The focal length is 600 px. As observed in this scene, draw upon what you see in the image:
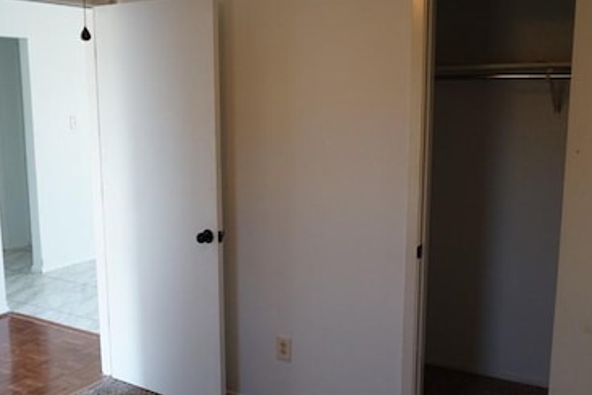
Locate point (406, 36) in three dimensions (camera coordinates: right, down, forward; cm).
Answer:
(46, -66, 251)

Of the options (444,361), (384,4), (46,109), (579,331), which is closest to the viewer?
(579,331)

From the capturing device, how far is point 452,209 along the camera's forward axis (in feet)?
11.4

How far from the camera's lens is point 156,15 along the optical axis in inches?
114

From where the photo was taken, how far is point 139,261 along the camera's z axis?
125 inches

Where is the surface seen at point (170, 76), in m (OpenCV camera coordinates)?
(-0.60, -0.58, 2.90)

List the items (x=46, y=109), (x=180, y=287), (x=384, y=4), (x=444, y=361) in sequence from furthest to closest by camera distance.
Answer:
(x=46, y=109)
(x=444, y=361)
(x=180, y=287)
(x=384, y=4)

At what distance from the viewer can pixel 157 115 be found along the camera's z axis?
9.75 ft

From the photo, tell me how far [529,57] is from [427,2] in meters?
1.02

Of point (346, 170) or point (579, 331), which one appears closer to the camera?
point (579, 331)

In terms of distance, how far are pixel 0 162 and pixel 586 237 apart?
579cm

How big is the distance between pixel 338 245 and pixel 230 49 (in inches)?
42.4

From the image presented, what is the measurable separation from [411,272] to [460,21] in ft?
5.07

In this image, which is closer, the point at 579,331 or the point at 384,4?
the point at 579,331

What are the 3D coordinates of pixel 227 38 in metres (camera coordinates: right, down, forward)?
(-0.33, -0.77, 2.92)

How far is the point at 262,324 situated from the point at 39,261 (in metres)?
3.28

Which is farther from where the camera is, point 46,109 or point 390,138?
point 46,109

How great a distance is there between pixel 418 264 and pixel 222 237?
0.95m

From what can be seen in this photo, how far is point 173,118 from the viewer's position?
9.58ft

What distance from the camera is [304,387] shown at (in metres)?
2.97

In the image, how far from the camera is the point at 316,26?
2.69 m

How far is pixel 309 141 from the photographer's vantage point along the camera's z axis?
2.77m

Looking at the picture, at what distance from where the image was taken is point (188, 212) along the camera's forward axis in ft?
9.65
